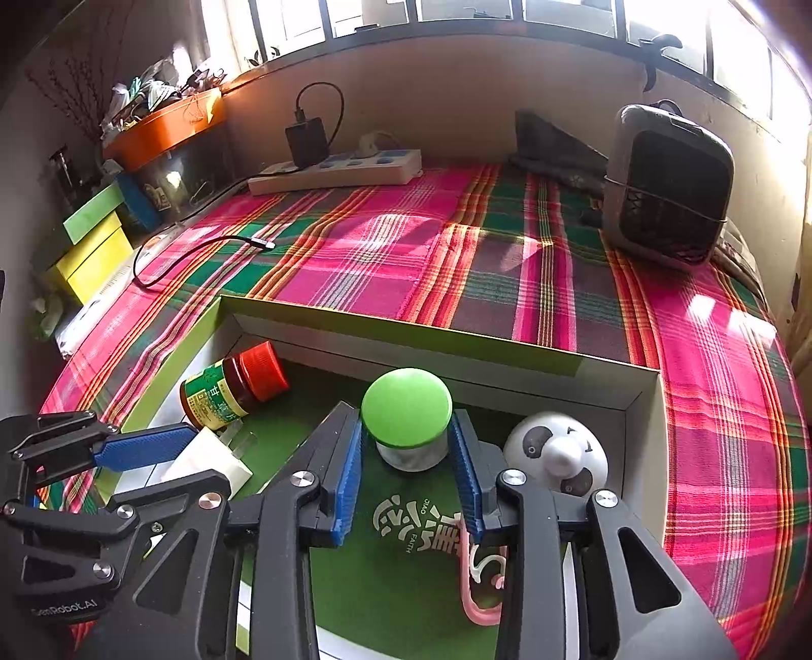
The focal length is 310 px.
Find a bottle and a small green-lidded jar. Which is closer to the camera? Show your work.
Bottle: at (234, 386), depth ≈ 13.3 cm
Small green-lidded jar: at (406, 411), depth ≈ 10.9 cm
Compare the depths: 10.9 < 13.3
Answer: small green-lidded jar
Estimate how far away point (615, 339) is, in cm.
16.0
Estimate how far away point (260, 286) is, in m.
0.229
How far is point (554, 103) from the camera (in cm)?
27.4
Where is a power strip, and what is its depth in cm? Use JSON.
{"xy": [335, 173], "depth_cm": 34.7}
